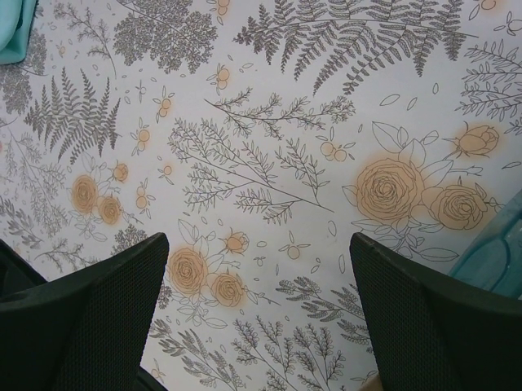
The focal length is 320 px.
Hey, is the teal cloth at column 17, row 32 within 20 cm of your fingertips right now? Nope.
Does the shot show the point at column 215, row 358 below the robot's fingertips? Yep.
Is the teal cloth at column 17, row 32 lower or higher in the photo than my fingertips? Higher.
